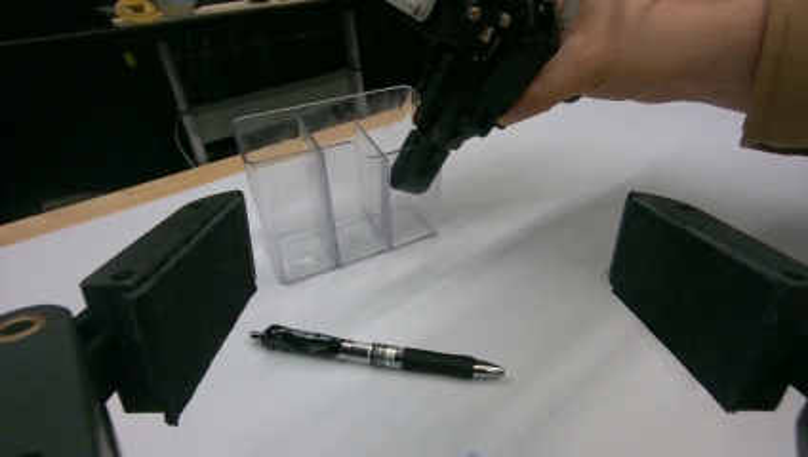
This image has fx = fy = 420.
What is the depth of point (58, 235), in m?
0.376
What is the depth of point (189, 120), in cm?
161.7
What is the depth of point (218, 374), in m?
0.237
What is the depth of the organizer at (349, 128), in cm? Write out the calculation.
Real size ≈ 12.0 cm
Edge pixels: (322, 101), (365, 258)
Apparent size = √((365 - 322)² + (258 - 101)²) = 163 px
Depth = focal length × real size / apparent size = 420 × 12.0 / 163 = 30.9 cm
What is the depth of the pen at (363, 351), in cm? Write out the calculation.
Real size ≈ 14.8 cm
Edge pixels: (252, 333), (502, 375)
Apparent size = √((502 - 252)² + (375 - 333)²) = 254 px
Depth = focal length × real size / apparent size = 420 × 14.8 / 254 = 24.5 cm
